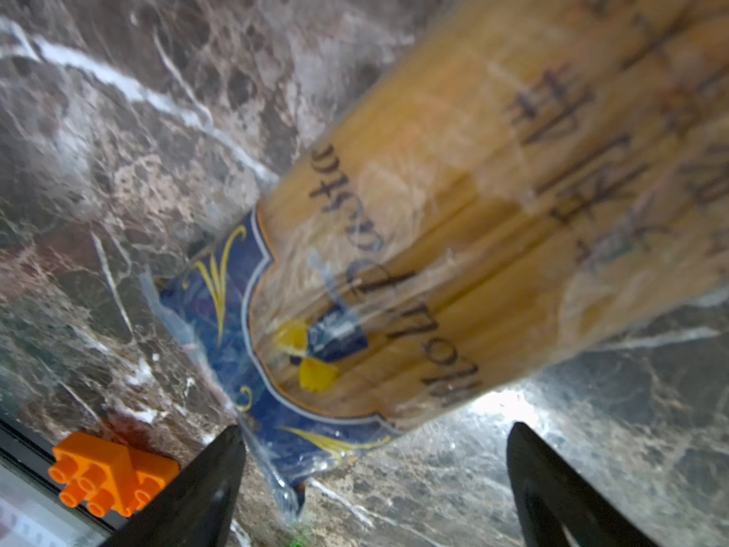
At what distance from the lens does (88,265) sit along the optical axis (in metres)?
0.129

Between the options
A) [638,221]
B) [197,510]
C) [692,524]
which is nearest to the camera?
[638,221]

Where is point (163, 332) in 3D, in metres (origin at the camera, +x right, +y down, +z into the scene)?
(-0.084, 0.023, 0.132)

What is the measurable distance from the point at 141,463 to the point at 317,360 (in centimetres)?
15.2

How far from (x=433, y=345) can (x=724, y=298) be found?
0.082 m

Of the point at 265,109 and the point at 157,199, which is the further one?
the point at 157,199

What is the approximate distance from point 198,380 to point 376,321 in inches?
4.28

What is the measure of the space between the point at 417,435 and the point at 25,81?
17.9cm

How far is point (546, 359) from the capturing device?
2.38 inches

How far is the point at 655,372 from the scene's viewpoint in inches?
3.49

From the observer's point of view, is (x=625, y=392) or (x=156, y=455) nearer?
(x=625, y=392)

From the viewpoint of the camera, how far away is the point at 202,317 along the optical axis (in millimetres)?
82

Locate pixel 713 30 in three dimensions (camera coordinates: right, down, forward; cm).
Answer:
(4.8, -3.1, 3.9)

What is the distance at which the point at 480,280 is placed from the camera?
58 mm

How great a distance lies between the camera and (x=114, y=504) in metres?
0.156

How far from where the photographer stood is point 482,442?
113 millimetres

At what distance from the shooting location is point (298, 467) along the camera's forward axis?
3.55 inches

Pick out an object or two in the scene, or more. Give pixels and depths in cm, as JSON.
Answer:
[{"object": "pasta packet", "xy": [466, 236], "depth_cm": 5.6}]
